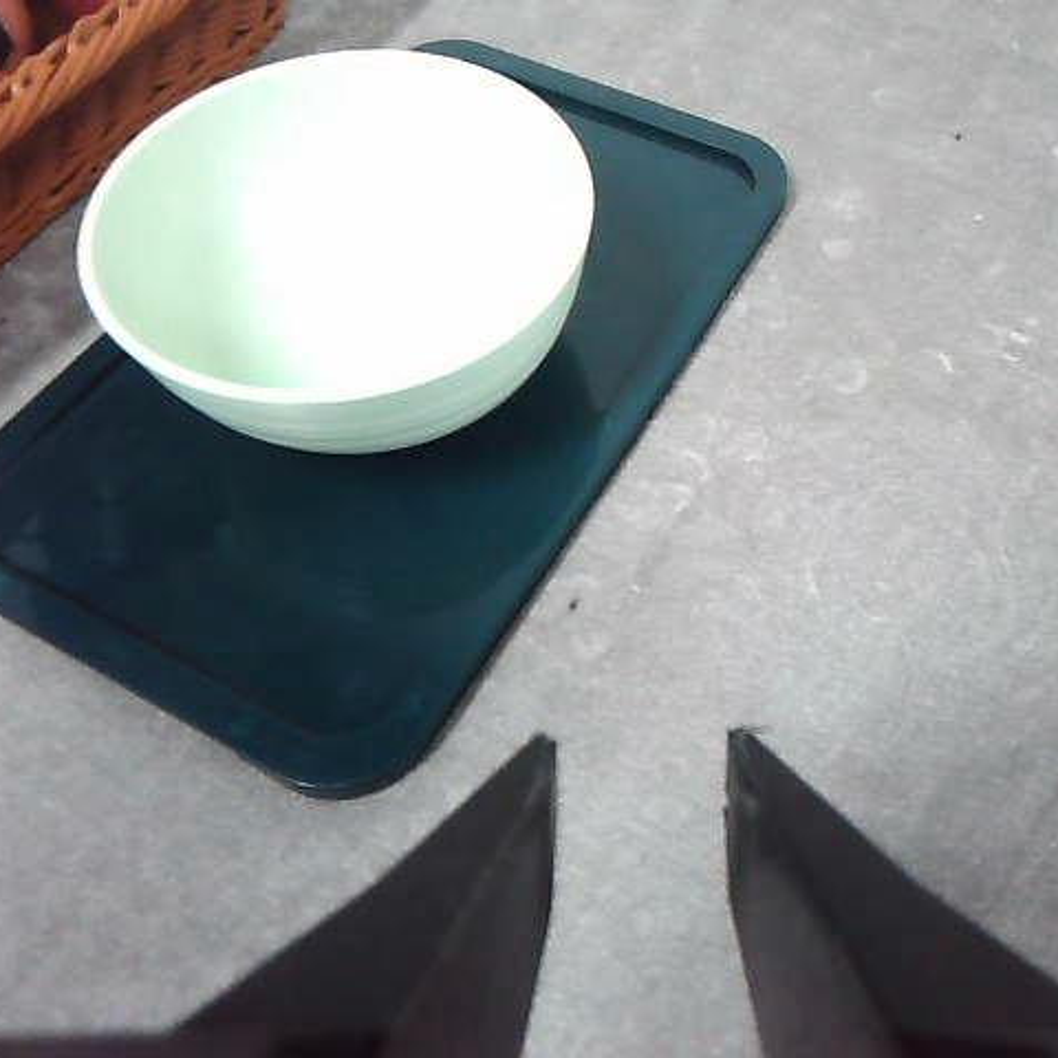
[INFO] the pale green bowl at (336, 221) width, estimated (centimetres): 13
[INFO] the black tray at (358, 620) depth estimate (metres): 0.27
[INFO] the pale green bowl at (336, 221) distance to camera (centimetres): 31
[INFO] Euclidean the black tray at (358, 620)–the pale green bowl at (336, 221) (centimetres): 13
